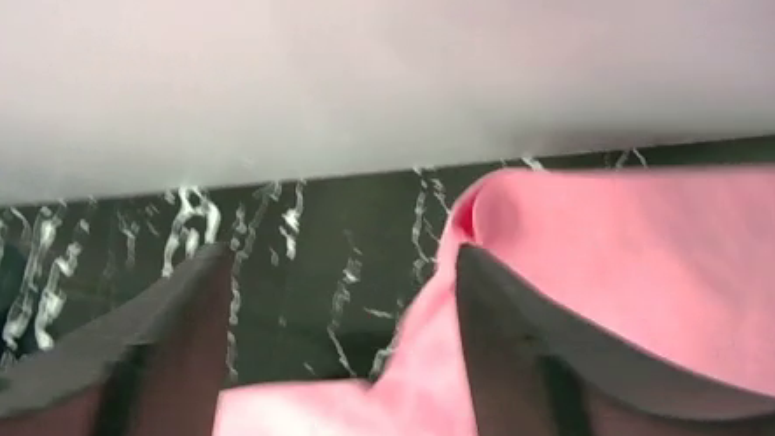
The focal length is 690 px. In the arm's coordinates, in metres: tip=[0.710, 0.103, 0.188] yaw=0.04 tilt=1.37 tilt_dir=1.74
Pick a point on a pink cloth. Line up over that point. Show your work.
Pink cloth: pixel (753, 277)
Where the gripper would land: (572, 372)
Gap right in the image ≈ 0.070 m
Gap up in the image ≈ 0.025 m
Image right, in the arm's axes = (cos(yaw), sin(yaw)) = (cos(0.04), sin(0.04)) = (0.999, 0.040)
Image up, in the arm's axes = (-sin(yaw), cos(yaw)) = (-0.040, 0.999)
Move = gap right * image right + gap up * image up = 0.070 * (0.999, 0.040) + 0.025 * (-0.040, 0.999) = (0.069, 0.028) m
Target = tip + move = (0.710, 0.103) + (0.069, 0.028) = (0.779, 0.131) m
Length of the move = sqrt(0.069^2 + 0.028^2) = 0.074 m
Lined up before moving (within 0.02 m)? 0.074 >= 0.02, so no
